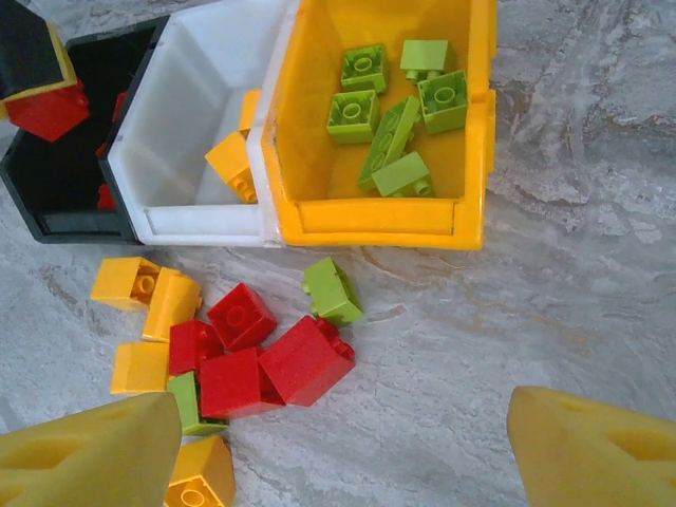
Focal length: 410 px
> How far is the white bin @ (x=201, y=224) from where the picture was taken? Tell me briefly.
11.0 inches from the camera.
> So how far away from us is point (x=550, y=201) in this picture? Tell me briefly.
Roughly 9.7 inches from the viewpoint.
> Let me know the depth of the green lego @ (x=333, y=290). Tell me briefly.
The depth is 9.2 inches.
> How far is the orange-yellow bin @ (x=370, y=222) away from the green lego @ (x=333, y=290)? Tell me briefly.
Roughly 1.8 inches.
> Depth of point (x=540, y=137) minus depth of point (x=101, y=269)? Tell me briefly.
Around -1.6 inches, I think.
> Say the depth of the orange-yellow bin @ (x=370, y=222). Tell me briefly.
Maybe 9.3 inches.
